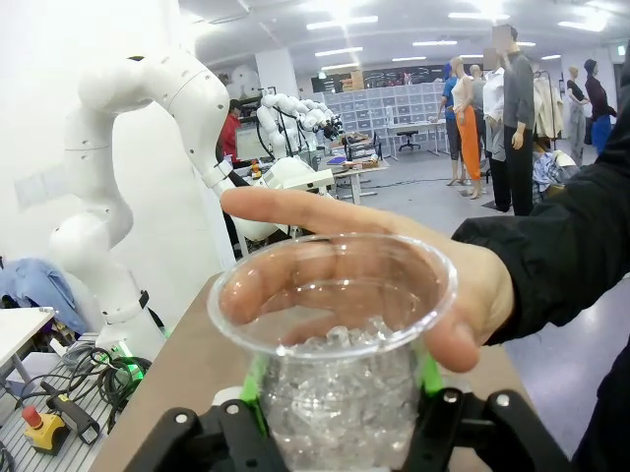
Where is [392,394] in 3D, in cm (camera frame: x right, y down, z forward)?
(2.2, 4.3, 9.6)

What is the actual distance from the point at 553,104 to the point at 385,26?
107.98 inches

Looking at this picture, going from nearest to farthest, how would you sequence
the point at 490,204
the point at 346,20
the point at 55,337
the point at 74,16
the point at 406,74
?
the point at 74,16 < the point at 55,337 < the point at 490,204 < the point at 346,20 < the point at 406,74

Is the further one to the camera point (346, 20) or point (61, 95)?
point (346, 20)

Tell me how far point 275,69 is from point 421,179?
2.933m

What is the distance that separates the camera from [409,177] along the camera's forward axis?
4.929 meters

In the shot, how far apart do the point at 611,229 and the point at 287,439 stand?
0.294 meters

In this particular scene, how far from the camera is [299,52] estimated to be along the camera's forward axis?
515.6 cm

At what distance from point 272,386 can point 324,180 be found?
16.89 inches

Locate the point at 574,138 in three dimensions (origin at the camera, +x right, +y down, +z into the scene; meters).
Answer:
(3.923, -1.666, 4.153)

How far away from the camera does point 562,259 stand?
0.688 ft

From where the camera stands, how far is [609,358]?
1237mm

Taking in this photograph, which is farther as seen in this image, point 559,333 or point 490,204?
point 490,204

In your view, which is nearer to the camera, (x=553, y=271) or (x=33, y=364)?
(x=553, y=271)

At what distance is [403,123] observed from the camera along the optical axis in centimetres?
554.5

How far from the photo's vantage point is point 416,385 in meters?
0.102

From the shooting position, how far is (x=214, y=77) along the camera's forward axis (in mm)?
555

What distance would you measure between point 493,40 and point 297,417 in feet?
10.703

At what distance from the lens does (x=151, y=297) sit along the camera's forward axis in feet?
6.266

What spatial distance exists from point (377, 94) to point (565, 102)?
3047mm

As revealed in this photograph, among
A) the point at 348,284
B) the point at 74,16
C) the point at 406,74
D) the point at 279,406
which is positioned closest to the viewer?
the point at 279,406

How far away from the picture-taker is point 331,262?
0.154 meters

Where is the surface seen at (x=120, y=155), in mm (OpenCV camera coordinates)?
(-1003, -473, 1579)
